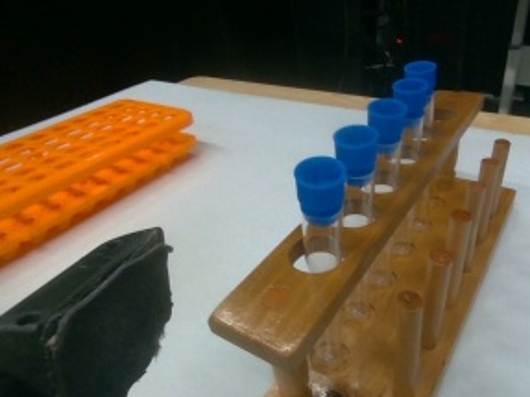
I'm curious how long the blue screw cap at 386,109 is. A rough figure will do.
2 centimeters
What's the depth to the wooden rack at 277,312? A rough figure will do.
13 centimeters
